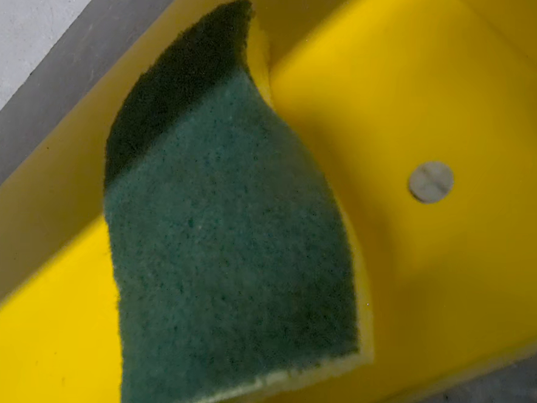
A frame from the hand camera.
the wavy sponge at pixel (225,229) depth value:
10.1 cm
